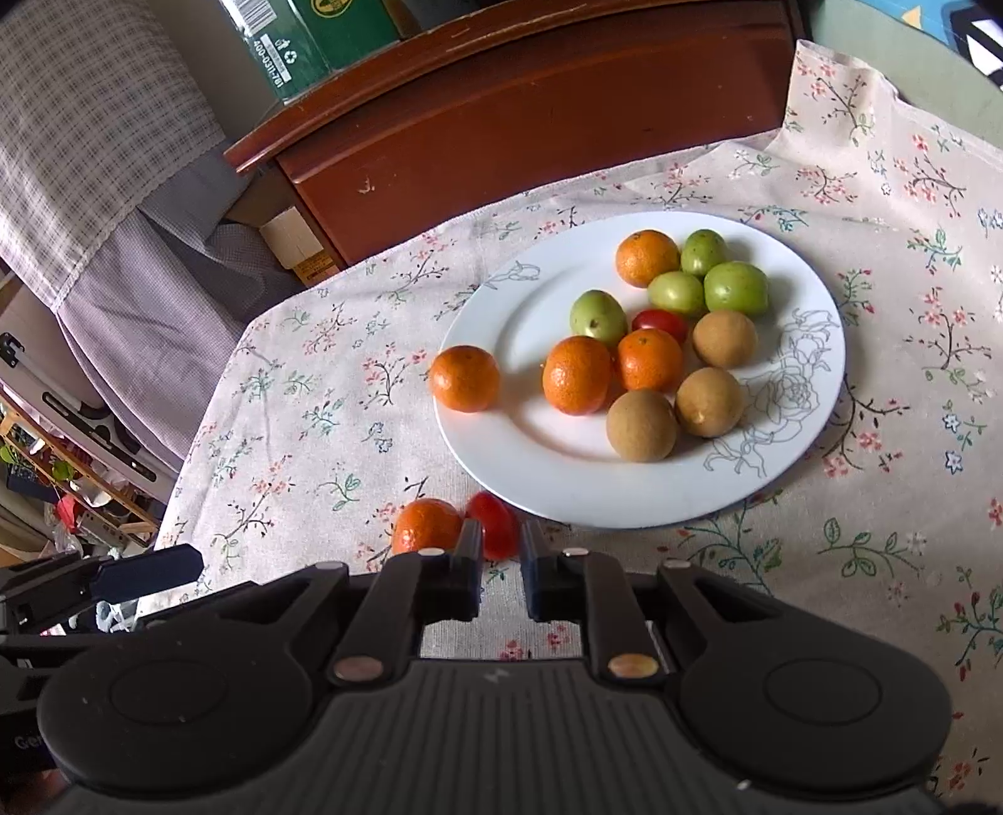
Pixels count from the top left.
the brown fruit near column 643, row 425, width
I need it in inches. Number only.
1.1
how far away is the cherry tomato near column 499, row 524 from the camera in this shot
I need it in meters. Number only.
0.169
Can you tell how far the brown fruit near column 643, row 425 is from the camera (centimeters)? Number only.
16.5
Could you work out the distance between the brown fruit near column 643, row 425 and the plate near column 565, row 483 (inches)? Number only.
1.5
